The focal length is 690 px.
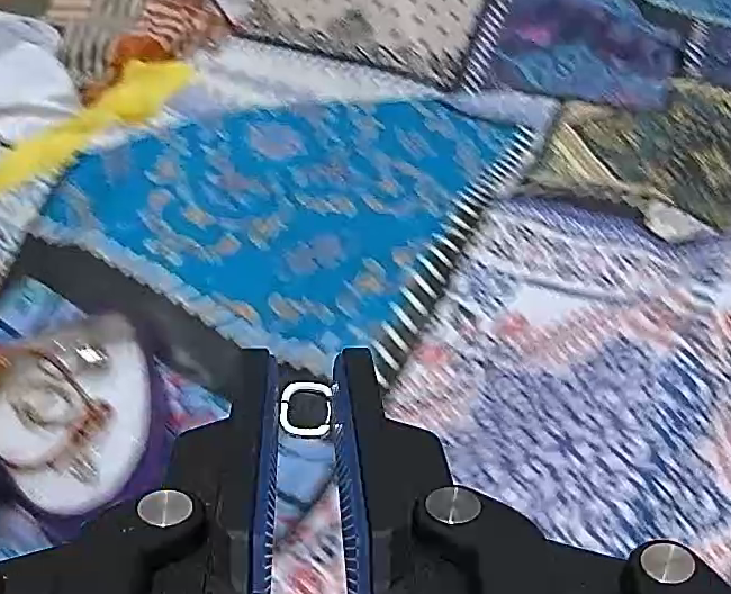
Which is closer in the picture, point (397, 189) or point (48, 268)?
point (48, 268)

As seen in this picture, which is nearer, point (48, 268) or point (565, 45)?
point (48, 268)

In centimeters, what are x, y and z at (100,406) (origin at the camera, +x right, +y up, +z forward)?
(-10.7, -4.7, 26.9)

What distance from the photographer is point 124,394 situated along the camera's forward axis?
274 mm

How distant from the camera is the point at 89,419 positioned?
26.5 centimetres

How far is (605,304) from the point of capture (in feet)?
1.039

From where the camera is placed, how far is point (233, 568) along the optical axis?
0.246 ft

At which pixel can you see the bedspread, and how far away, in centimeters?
[315, 222], 36.5 centimeters

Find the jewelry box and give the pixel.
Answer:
[158,449]

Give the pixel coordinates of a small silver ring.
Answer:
(289, 410)

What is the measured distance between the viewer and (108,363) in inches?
11.14

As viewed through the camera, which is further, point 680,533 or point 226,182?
point 226,182

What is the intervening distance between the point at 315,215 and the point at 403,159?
3.31 inches

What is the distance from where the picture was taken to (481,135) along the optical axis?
1.525 ft

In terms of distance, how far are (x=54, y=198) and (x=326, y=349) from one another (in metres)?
0.186

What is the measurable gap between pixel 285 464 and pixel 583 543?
12.5 cm

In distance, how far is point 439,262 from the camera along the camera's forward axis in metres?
0.343

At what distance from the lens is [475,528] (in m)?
0.080

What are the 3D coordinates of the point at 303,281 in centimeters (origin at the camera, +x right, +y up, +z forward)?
(-3.1, 0.7, 34.4)

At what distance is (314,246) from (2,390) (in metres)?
0.169
